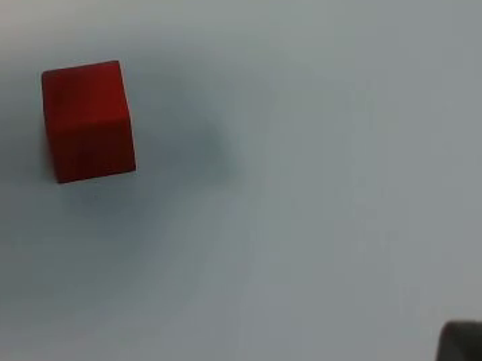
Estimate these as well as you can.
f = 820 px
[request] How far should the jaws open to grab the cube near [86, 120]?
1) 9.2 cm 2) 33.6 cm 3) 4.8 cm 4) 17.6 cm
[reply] 3
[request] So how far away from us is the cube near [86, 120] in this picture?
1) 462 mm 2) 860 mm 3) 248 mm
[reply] 1
